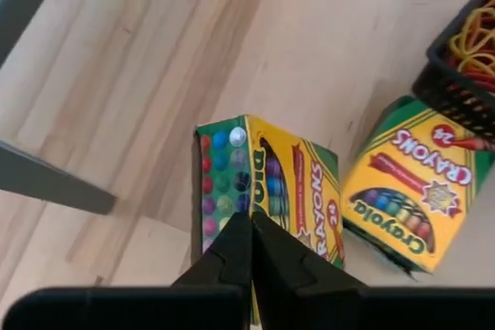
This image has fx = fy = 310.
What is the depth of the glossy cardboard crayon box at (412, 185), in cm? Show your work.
Physical size ≈ 9.9 cm
Endpoints: (377, 245), (451, 121)
Apparent size = sqrt((451 - 377)^2 + (245 - 121)^2) = 144 px
Distance from the camera = focal length * physical size / apparent size = 310 * 9.9 / 144 = 21.3 cm
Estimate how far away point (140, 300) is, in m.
0.04
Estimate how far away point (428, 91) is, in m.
0.21
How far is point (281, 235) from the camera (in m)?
0.09
